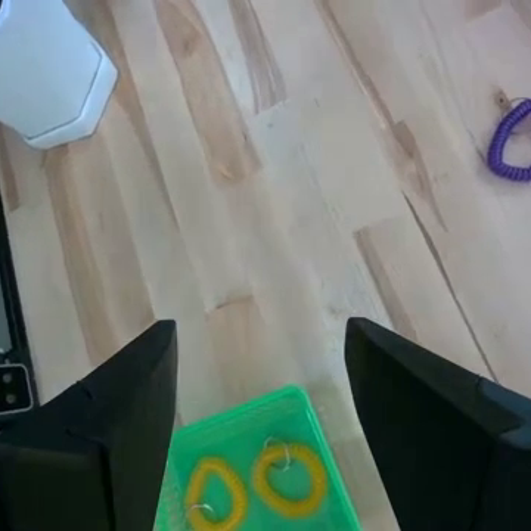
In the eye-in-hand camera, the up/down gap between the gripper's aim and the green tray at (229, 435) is 0.191 m down.
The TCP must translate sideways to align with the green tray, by 0.007 m to the left.
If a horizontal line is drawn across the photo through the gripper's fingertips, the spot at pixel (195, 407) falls below it.
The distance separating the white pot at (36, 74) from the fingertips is 0.377 m.
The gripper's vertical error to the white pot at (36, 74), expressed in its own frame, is 0.063 m up.
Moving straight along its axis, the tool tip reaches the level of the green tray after 0.194 m.
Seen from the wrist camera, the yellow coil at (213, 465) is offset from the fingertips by 0.019 m to the left.
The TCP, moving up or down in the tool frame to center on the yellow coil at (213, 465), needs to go 0.213 m down.
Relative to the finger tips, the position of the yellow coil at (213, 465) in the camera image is lower.
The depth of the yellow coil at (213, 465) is 0.361 m.
